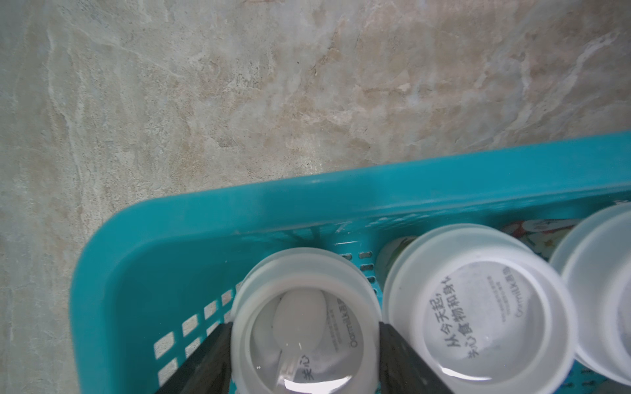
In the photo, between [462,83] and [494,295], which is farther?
[462,83]

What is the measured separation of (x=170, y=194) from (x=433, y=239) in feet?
0.587

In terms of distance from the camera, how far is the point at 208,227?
2.74 inches

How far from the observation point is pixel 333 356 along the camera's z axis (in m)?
0.083

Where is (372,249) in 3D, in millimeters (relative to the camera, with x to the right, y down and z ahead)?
(47, 30, 160)

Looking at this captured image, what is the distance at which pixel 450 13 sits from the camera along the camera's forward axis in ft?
0.505

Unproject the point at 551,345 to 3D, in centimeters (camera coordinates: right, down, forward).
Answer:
(10.0, 5.3, 8.9)

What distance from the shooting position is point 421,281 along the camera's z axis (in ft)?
0.302

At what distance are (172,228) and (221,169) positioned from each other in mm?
106

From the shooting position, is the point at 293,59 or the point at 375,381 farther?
the point at 293,59

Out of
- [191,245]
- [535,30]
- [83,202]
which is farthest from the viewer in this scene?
[83,202]

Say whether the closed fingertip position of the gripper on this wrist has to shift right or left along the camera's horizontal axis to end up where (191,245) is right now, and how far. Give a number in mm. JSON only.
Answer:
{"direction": "left", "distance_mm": 40}

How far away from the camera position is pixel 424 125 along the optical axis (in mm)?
157

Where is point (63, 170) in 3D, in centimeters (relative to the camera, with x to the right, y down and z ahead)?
(-19.3, -2.6, 17.4)

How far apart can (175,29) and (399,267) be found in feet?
0.708

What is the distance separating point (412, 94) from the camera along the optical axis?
0.515 ft

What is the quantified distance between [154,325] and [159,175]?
0.123m

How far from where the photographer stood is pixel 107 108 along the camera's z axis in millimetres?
170

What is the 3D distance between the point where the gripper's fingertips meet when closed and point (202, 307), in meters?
0.052

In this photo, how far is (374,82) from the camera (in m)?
0.158

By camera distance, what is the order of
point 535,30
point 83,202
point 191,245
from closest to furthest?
point 191,245 < point 535,30 < point 83,202

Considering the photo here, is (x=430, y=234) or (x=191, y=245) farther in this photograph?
(x=430, y=234)

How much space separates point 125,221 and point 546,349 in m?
0.164

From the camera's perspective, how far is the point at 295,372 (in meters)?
0.082

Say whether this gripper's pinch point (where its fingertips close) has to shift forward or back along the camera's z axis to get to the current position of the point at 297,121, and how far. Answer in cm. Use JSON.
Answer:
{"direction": "forward", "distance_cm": 6.7}

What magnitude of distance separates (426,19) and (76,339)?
0.241 meters

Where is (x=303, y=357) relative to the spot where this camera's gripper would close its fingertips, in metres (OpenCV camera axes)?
(-0.002, 0.003, -0.013)
